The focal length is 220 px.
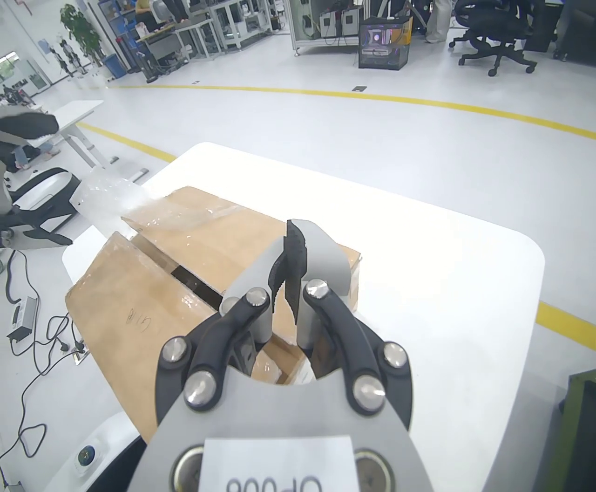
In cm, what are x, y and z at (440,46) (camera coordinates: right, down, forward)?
(177.5, -225.8, 235.0)

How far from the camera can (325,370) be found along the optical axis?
0.081 metres

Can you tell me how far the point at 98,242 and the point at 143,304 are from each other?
1.737 feet

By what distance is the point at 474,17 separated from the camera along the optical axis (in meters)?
1.753

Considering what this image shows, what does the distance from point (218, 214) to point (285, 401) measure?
0.875 ft

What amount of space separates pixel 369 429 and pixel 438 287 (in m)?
0.362

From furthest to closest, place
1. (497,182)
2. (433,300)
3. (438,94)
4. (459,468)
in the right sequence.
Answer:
1. (438,94)
2. (497,182)
3. (433,300)
4. (459,468)

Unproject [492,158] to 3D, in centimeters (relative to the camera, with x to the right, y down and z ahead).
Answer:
(125.6, -50.3, 126.9)

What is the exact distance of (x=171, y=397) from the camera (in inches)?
2.39

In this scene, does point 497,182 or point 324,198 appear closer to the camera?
point 324,198

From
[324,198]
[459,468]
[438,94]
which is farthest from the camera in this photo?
[438,94]

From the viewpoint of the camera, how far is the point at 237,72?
311.1cm

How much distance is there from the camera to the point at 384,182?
4.367 ft

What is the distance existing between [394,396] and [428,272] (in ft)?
1.179

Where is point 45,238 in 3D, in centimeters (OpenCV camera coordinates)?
(-186.9, -1.4, 161.3)

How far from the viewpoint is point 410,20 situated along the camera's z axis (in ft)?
6.297

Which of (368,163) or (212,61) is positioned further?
(212,61)

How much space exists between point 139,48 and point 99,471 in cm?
607.3

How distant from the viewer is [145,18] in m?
3.950

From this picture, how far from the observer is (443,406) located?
0.851ft

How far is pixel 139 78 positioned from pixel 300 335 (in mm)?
6256

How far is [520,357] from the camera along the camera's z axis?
0.866 feet

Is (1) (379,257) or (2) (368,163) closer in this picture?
(1) (379,257)
